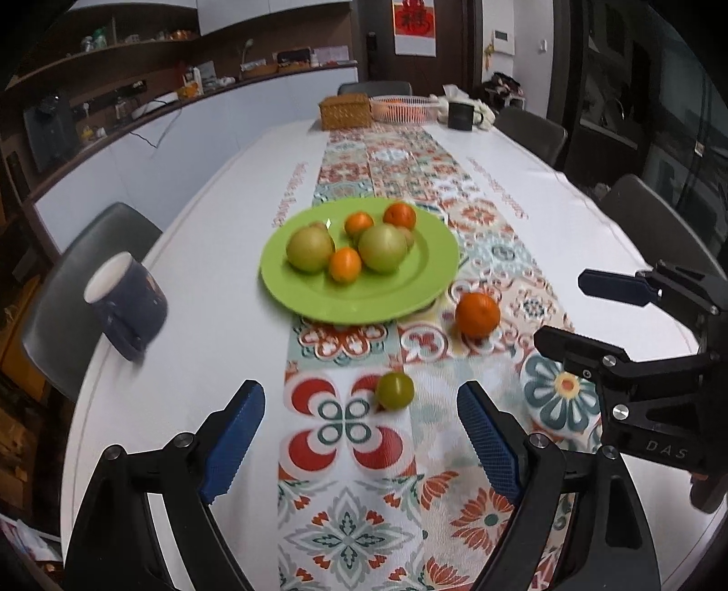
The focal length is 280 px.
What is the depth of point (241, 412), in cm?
9.1
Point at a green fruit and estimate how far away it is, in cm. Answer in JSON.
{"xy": [395, 386], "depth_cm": 19.1}
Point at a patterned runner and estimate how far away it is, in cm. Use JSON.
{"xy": [387, 501], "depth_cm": 15.7}
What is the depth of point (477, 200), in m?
0.402
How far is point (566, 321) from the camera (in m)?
0.241
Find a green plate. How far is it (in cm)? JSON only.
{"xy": [375, 298], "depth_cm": 25.9}
